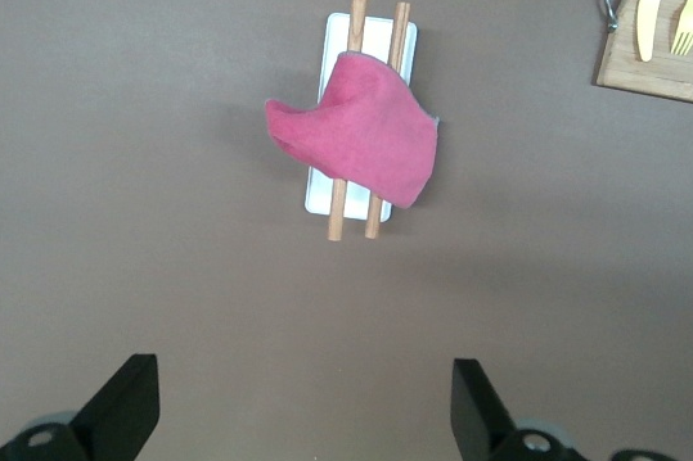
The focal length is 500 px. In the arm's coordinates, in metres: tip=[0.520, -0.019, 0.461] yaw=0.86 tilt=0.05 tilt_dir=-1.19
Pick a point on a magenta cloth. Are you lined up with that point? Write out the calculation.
Magenta cloth: at (367, 135)
Going straight down, the gripper lands at: (336, 215)
Gap right in the picture ≈ 0.031 m
Gap up in the picture ≈ 0.079 m
Picture right, in the arm's axes = (cos(yaw), sin(yaw)) = (cos(0.86), sin(0.86)) = (0.652, 0.758)
Picture up, in the arm's axes = (-sin(yaw), cos(yaw)) = (-0.758, 0.652)
Move = gap right · picture right + gap up · picture up = 0.031 · (0.652, 0.758) + 0.079 · (-0.758, 0.652) = (-0.040, 0.075) m
Goal = tip + move = (0.520, -0.019) + (-0.040, 0.075) = (0.480, 0.056) m
Length of the move = √((-0.040)² + 0.075²) = 0.085 m
Lined up (within 0.02 m)? 0.085 ≥ 0.02, so no
